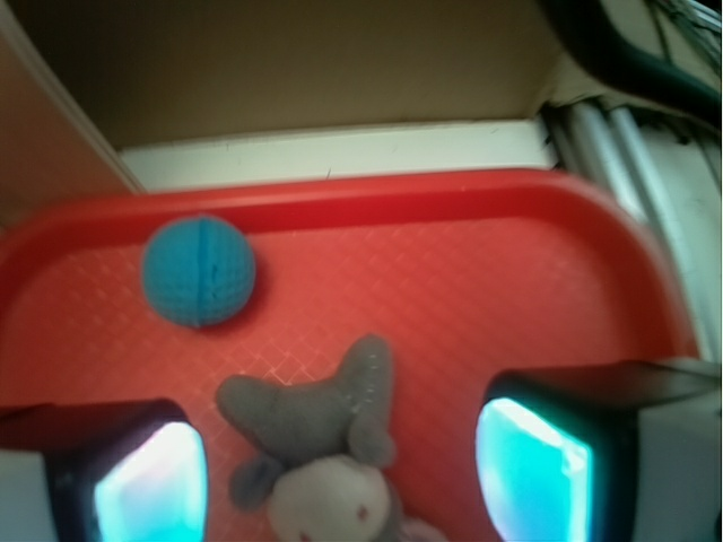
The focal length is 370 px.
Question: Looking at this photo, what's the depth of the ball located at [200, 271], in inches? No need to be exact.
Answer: 6 inches

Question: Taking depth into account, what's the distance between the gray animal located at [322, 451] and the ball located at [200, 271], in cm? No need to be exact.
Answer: 8 centimetres

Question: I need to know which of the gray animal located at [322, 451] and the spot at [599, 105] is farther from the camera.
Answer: the spot at [599, 105]

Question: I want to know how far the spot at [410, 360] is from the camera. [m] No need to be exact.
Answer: 0.16 metres

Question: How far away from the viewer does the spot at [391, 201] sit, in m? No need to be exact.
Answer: 0.17 metres

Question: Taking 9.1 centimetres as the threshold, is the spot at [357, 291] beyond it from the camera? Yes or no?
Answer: yes

